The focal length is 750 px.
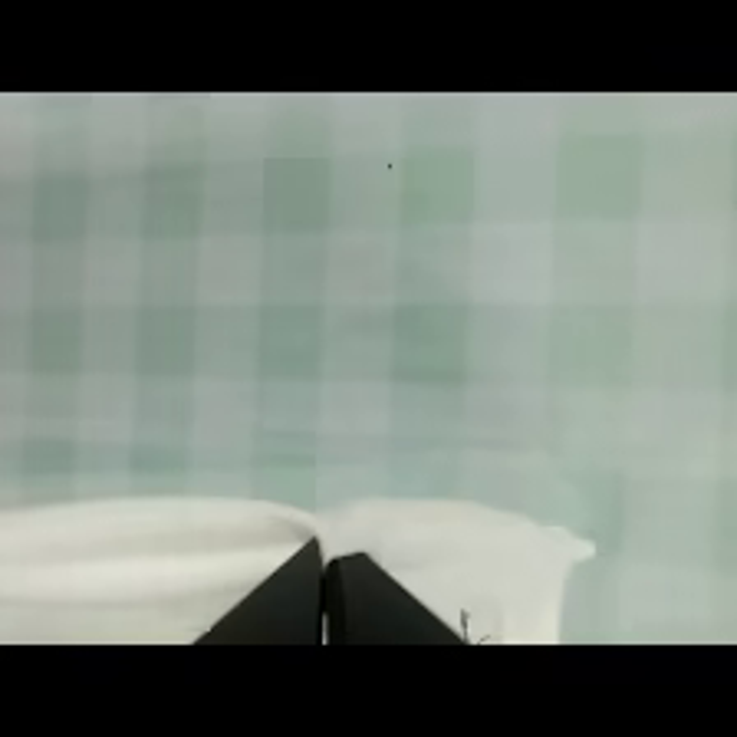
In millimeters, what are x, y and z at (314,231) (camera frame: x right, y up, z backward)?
(-3, 100, -421)

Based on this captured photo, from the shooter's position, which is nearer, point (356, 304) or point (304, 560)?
point (304, 560)

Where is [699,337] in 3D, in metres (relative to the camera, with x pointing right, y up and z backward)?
(0.179, 0.035, -0.356)

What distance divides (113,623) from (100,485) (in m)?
0.083

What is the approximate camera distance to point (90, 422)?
463mm

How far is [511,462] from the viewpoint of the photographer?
38.2 cm

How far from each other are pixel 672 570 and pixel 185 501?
0.846 feet

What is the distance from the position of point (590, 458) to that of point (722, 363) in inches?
2.89

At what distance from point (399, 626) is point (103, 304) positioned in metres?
0.371

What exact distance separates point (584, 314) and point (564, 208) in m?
0.055

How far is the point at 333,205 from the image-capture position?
0.419 meters

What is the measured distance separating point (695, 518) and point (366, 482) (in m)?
0.159

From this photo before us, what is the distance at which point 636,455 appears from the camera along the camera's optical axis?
0.363 m

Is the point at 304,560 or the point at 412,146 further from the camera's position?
the point at 412,146

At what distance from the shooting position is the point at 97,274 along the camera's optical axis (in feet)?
1.524

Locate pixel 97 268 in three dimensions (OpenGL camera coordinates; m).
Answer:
(-0.137, 0.088, -0.465)

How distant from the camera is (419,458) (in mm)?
396

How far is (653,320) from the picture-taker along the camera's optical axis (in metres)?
0.363

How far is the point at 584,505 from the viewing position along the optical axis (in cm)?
37.0

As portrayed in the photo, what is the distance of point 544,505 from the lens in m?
0.376

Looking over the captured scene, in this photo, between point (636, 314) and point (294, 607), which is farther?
point (636, 314)
